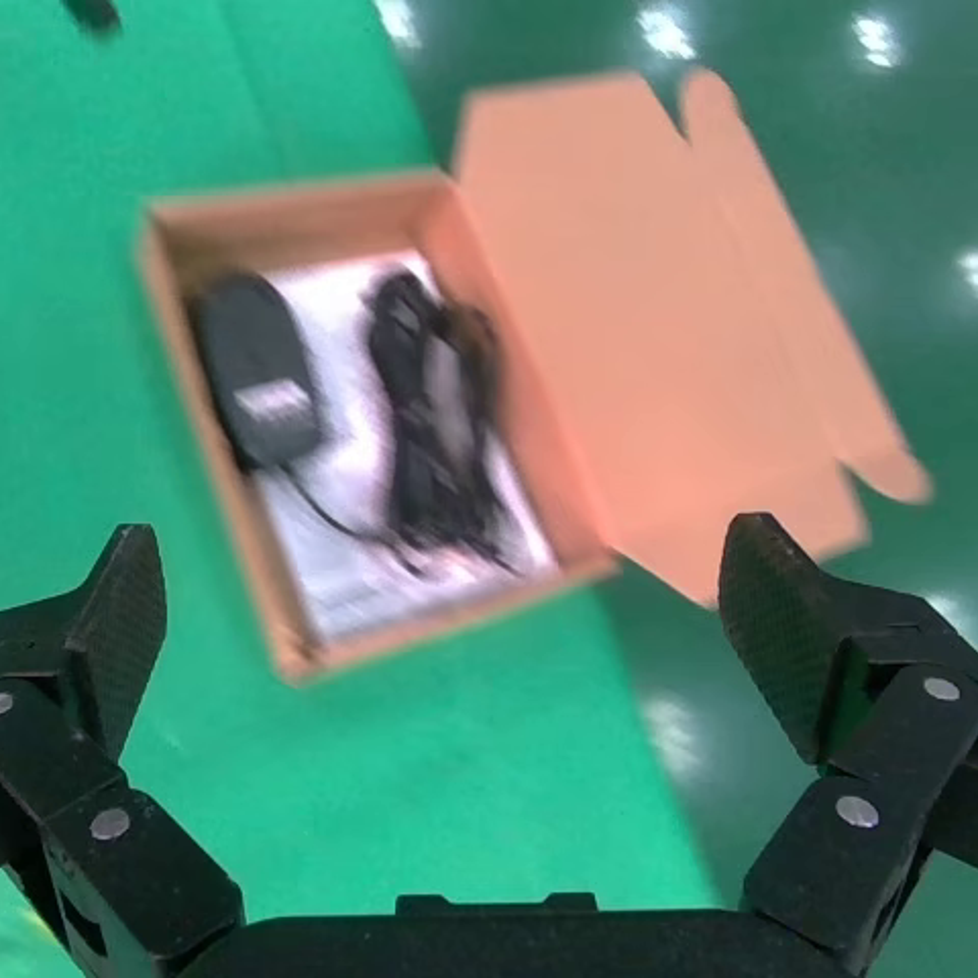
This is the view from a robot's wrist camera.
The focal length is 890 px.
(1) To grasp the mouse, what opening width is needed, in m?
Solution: 0.05
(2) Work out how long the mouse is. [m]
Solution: 0.11
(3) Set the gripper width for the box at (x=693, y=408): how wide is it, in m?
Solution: 0.26
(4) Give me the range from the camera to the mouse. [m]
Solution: 0.47
